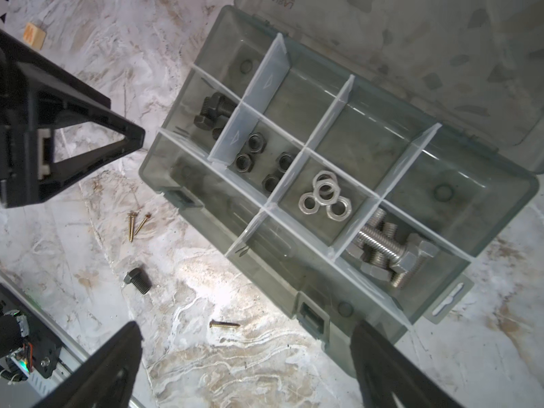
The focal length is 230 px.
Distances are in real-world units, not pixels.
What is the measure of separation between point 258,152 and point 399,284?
0.185m

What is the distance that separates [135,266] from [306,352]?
25.4 centimetres

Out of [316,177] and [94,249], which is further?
[94,249]

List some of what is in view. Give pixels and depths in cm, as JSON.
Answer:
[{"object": "grey box", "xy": [366, 116], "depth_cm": 24.2}, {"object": "black bolts", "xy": [211, 113], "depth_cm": 26.0}]

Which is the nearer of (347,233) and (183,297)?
(347,233)

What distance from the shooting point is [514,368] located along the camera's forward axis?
0.224 meters

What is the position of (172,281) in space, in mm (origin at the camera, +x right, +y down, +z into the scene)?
(-138, 100, 302)

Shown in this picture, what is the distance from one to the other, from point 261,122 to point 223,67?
8.1cm

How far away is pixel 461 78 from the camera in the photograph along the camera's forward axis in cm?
22.6

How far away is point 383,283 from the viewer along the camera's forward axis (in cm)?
23.6

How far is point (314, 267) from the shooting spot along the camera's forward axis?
0.259 meters

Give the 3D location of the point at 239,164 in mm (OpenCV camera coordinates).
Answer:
(-39, -44, 267)

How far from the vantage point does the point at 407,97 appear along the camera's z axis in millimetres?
236

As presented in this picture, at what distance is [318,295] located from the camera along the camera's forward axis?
25.8 centimetres

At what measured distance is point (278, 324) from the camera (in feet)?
0.886

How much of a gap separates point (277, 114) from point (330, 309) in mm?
209

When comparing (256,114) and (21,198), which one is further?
(256,114)

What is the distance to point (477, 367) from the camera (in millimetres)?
229
